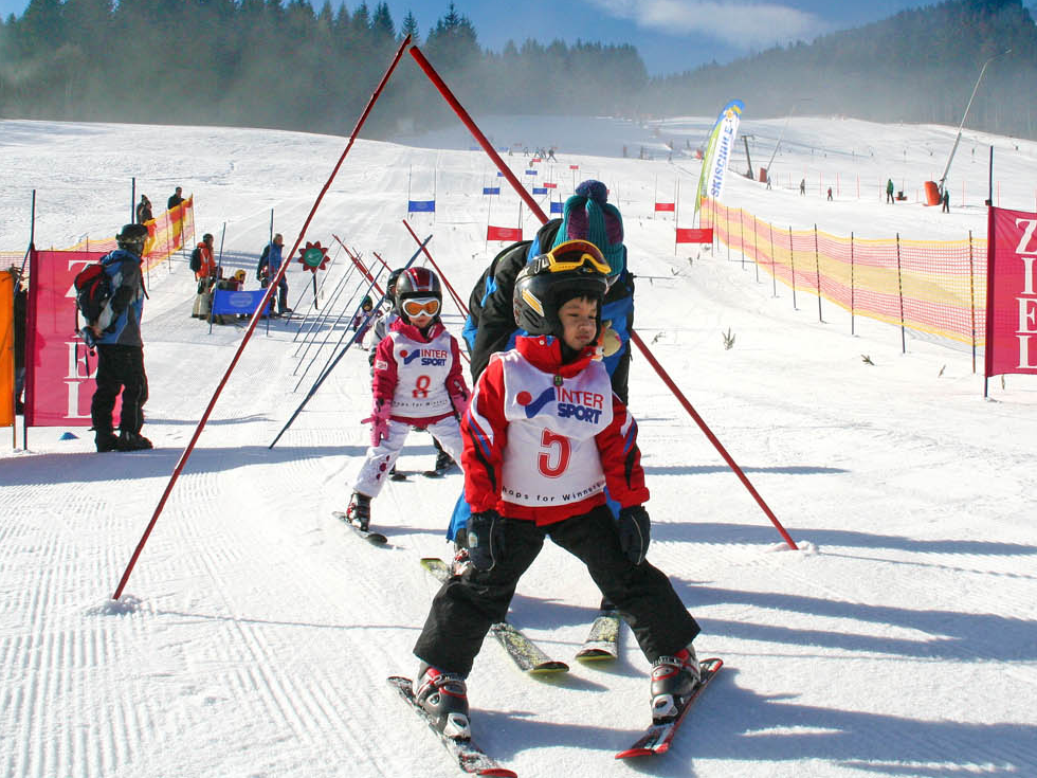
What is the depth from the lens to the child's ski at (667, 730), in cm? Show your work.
Opposite edges: (723, 659), (633, 758)
Actual size across the view ≈ 38.6 cm
Size in the image = √((723 − 633)² + (758 − 659)²) = 134 px
Focal length ≈ 790 px
Distance from the camera = focal length × actual size ÷ size in the image = 790 × 38.6 ÷ 134 = 227.6 cm
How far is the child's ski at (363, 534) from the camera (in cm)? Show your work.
Opposite edges: (331, 513), (388, 546)
Actual size across the view ≈ 36.2 cm
Size in the image = √((388 − 331)² + (546 − 513)²) = 66 px
Distance from the camera = focal length × actual size ÷ size in the image = 790 × 36.2 ÷ 66 = 433.3 cm
